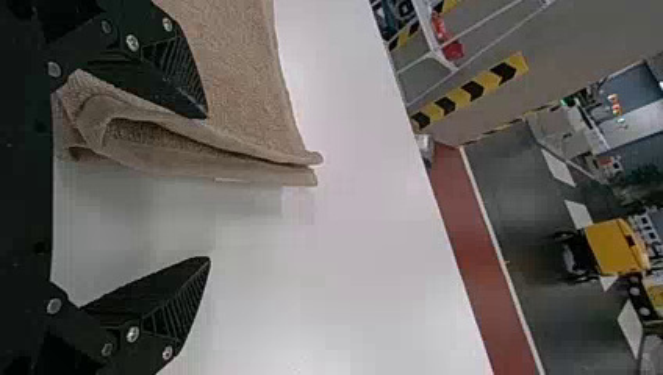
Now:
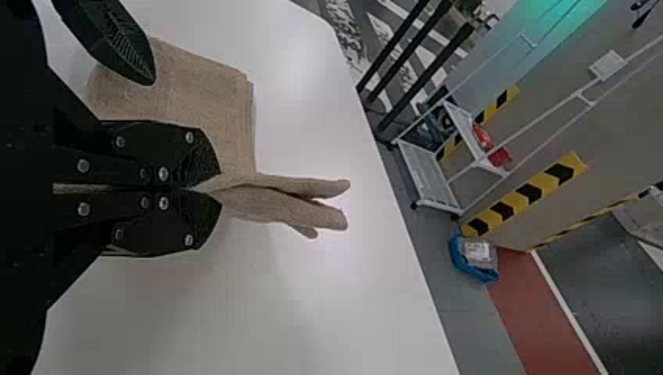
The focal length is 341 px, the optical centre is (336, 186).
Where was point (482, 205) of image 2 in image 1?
[428, 99]
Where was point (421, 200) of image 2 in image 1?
hidden
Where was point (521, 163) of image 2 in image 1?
[471, 59]
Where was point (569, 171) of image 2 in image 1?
[512, 71]
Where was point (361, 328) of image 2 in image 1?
[366, 153]
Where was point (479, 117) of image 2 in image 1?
[438, 7]
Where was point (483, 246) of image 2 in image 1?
[423, 138]
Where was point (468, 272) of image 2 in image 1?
hidden
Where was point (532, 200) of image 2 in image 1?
[473, 98]
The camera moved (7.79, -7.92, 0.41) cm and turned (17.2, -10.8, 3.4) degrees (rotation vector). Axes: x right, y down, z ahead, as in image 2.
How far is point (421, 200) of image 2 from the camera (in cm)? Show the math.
Same point in image 1: hidden, so can't triangulate
Depth by eye ~ 208.6 cm
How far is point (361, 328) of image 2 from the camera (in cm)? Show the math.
Same point in image 1: (366, 153)
Lens distortion: small
With the camera's turn undone = (366, 153) rotated by (-17.2, 10.8, -3.4) degrees = (435, 254)
Shift in x = 435 - 361 = 74 px
Pixels from centre = 435 - 336 = 99 px
Depth = (focal length * move right - pixels from centre * move ahead) / shift = (341 * 7.79 - 99 * 0.41) / 74 = (2656.39 - 40.59) / 74 = 2615.8 / 74 = 35.3 cm
